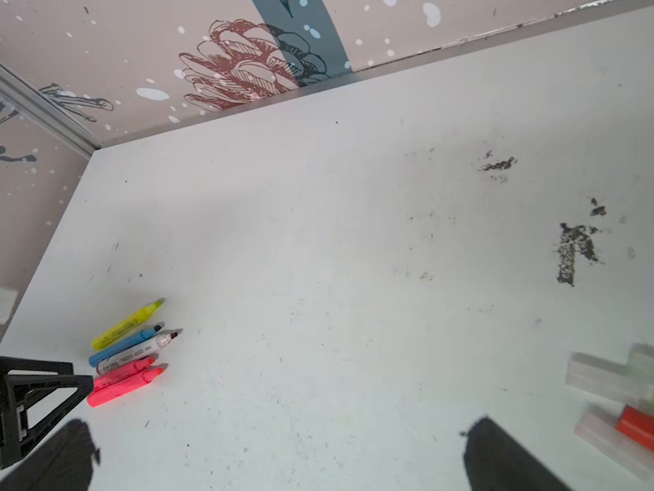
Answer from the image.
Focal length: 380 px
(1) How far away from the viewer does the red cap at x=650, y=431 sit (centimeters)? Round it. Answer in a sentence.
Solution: Its depth is about 21 cm.
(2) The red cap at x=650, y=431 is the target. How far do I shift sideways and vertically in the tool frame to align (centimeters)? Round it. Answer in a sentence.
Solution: Aligning the claw with the red cap at x=650, y=431 in the gripper frame takes 21 cm to the right and 11 cm down.
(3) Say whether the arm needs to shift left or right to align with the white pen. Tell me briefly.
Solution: left
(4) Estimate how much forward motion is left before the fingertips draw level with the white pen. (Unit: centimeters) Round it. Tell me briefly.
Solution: Around 29 cm forward.
